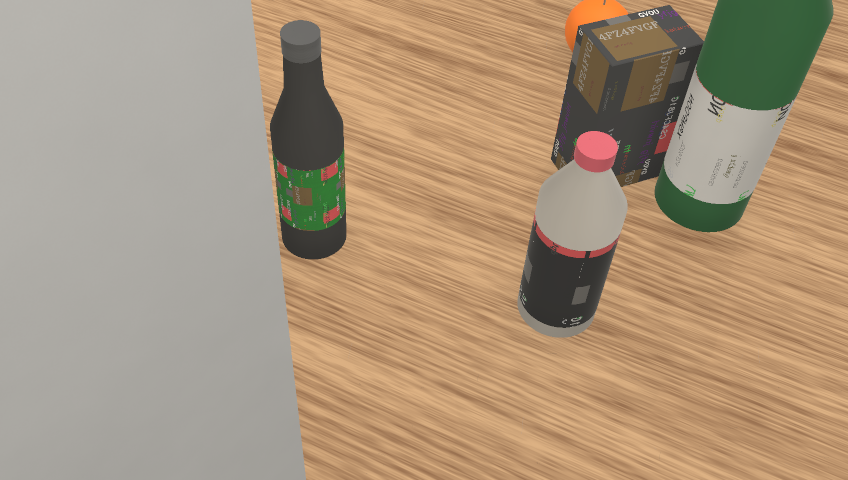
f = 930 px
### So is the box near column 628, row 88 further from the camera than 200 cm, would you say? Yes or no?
no

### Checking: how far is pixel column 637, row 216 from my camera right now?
90.2 cm

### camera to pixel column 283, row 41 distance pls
68.8 cm

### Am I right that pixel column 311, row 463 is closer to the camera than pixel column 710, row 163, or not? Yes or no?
yes

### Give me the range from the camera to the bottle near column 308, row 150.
74.5 cm

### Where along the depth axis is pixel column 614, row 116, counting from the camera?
83.8 cm

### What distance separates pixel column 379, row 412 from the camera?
75.1 cm

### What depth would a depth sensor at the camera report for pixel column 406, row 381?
77.0 cm

